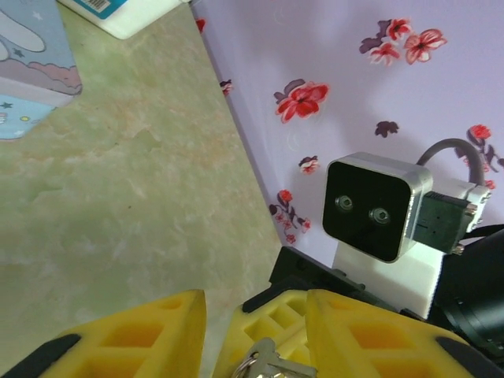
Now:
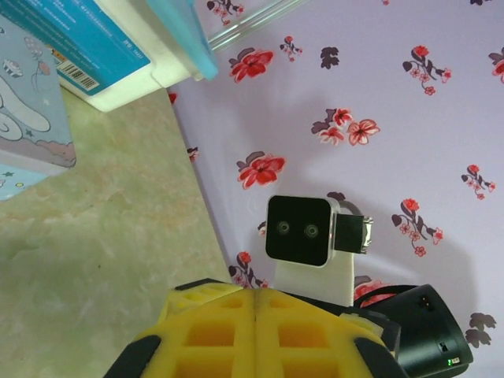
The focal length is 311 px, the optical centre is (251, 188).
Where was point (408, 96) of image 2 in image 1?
out of view
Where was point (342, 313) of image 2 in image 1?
moved
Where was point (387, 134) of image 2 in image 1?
[455, 46]
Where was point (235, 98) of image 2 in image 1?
[270, 18]
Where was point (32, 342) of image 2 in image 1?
[65, 283]
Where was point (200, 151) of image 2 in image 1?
[234, 83]
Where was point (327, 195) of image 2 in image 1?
[378, 126]
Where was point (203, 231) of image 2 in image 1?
[240, 170]
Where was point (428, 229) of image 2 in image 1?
[499, 160]
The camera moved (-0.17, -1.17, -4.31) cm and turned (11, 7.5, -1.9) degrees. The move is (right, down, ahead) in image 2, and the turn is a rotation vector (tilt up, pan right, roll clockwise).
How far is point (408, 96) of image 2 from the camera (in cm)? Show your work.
Same point in image 1: out of view, so can't triangulate
Estimated depth ≈ 66.8 cm
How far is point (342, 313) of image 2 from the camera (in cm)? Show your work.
Same point in image 1: it moved, so can't triangulate
Estimated depth ≈ 15.8 cm
